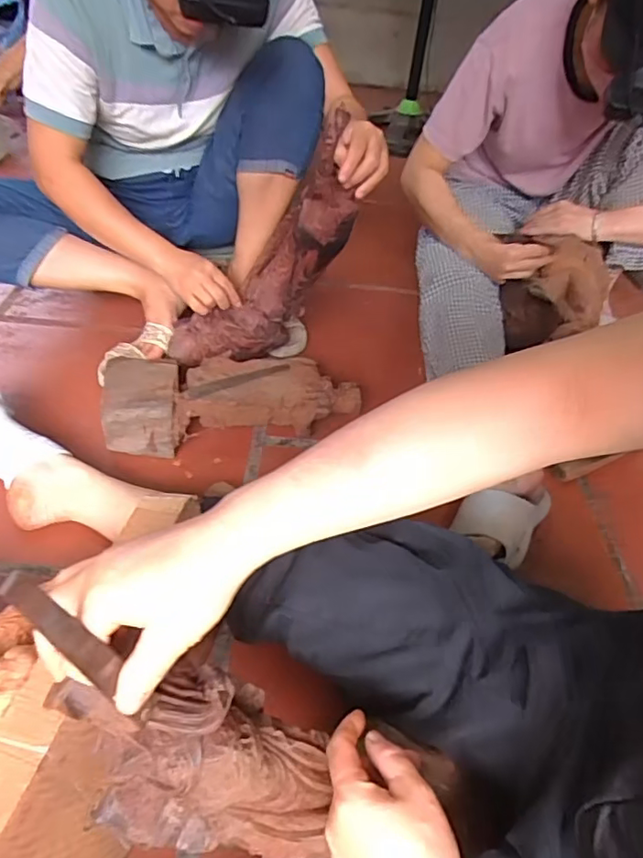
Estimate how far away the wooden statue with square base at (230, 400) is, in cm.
85.9
